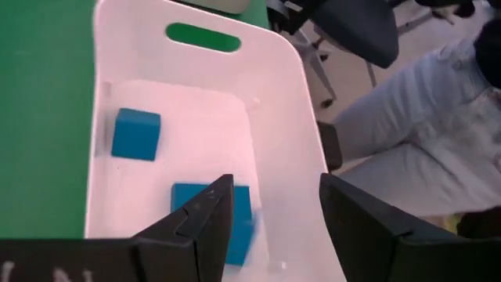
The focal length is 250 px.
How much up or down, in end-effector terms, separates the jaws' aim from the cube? Up 2mm.
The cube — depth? 173mm.
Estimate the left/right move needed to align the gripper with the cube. Left 91mm.
